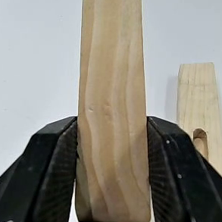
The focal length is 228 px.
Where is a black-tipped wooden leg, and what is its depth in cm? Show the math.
Position in the image: (111, 70)
Edges: (79, 70), (144, 70)
Span in the image = 144 − 79 = 65 px
True span ≈ 2.8 cm
Distance = focal length × true span ÷ span in the image = 228 × 2.8 ÷ 65 = 9.8 cm
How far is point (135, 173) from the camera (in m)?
0.087
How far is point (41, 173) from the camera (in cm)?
6.2
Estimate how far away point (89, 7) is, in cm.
10.6
